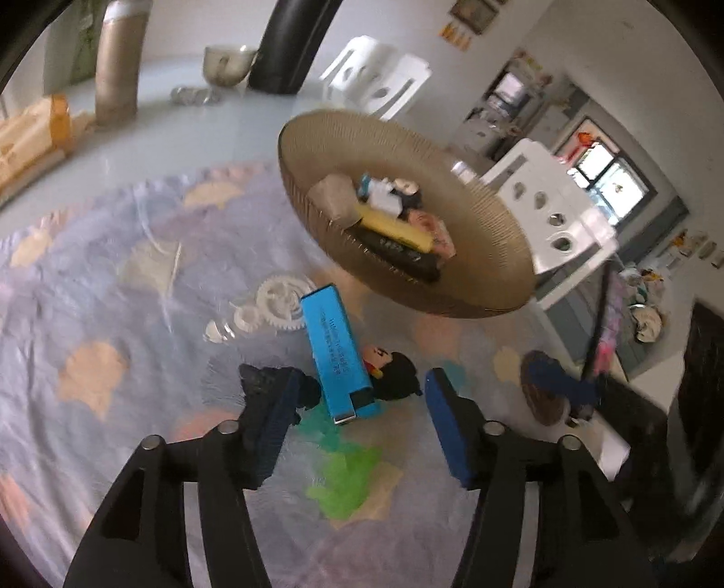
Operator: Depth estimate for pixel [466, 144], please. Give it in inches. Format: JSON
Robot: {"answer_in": 133.3}
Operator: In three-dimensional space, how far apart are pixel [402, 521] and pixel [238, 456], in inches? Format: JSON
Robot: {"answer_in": 5.2}
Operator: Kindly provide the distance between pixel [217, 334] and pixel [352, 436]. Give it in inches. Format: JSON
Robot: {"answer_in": 4.1}
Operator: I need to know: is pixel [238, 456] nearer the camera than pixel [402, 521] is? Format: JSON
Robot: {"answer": true}
